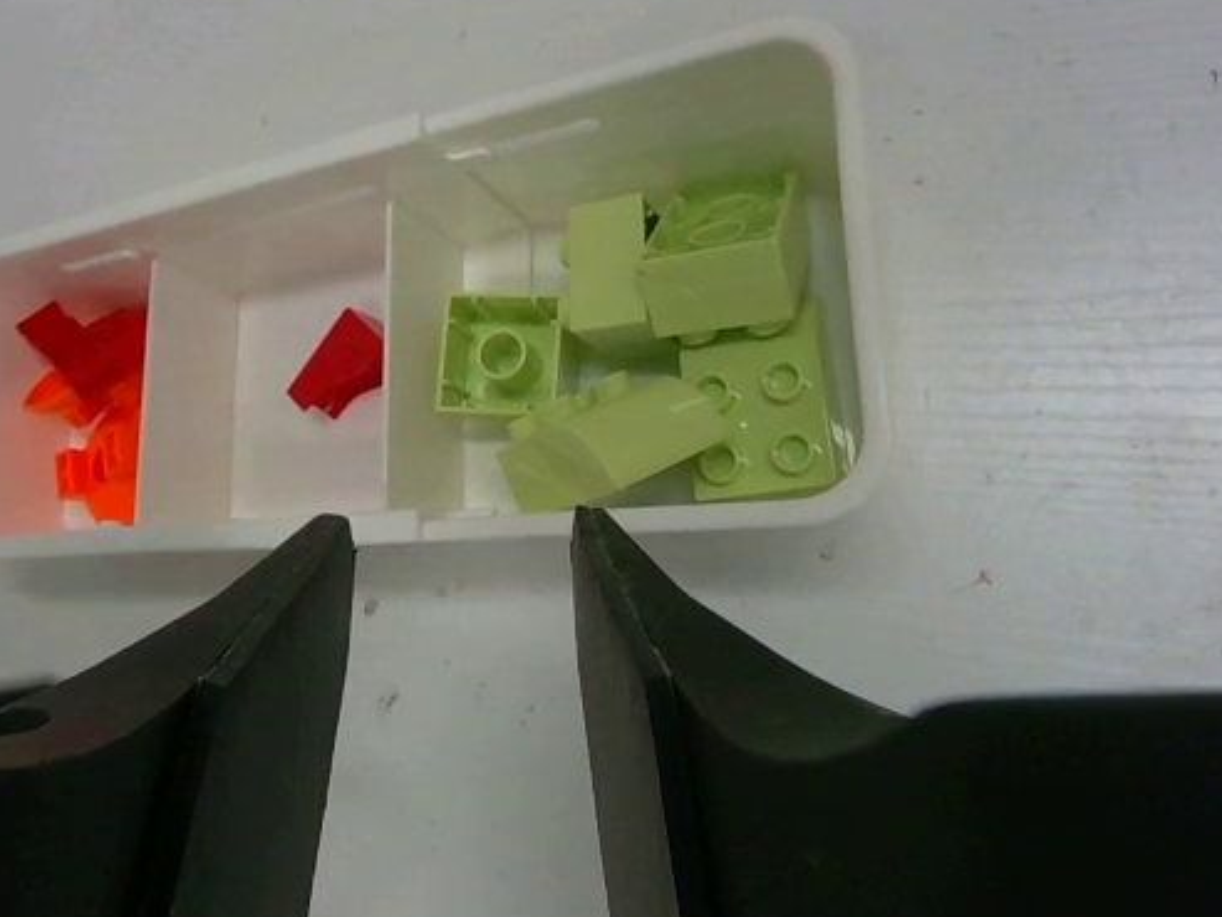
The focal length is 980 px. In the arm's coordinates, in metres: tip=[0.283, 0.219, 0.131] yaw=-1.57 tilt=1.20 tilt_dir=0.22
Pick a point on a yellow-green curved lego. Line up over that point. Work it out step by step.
Yellow-green curved lego: at (603, 437)
Where the gripper would land: (693, 584)
Error right in the image ~ 0.000 m
Error up in the image ~ 0.026 m
Image right, in the arm's axes = (cos(yaw), sin(yaw)) = (cos(-1.57), sin(-1.57)) = (0.001, -1.000)
Image up, in the arm's axes = (-sin(yaw), cos(yaw)) = (1.000, 0.001)
Move = error right * image right + error up * image up = 0.000 * (0.001, -1.000) + 0.026 * (1.000, 0.001) = (0.026, 0.000) m
Goal = tip + move = (0.283, 0.219) + (0.026, 0.000) = (0.309, 0.219) m
Distance to move = sqrt(0.026**2 + 0.000**2) = 0.026 m
Lined up before the move (within 0.02 m)? 0.026 >= 0.02, so no
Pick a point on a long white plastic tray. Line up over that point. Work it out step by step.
Long white plastic tray: at (387, 219)
Where the gripper would land: (693, 584)
Error right in the image ~ -0.060 m
Error up in the image ~ 0.092 m
Image right, in the arm's axes = (cos(yaw), sin(yaw)) = (cos(-1.57), sin(-1.57)) = (0.001, -1.000)
Image up, in the arm's axes = (-sin(yaw), cos(yaw)) = (1.000, 0.001)
Move = error right * image right + error up * image up = -0.060 * (0.001, -1.000) + 0.092 * (1.000, 0.001) = (0.092, 0.060) m
Goal = tip + move = (0.283, 0.219) + (0.092, 0.060) = (0.375, 0.279) m
Distance to move = sqrt(0.092**2 + 0.060**2) = 0.110 m
Lined up before the move (within 0.02 m)? 0.110 >= 0.02, so no
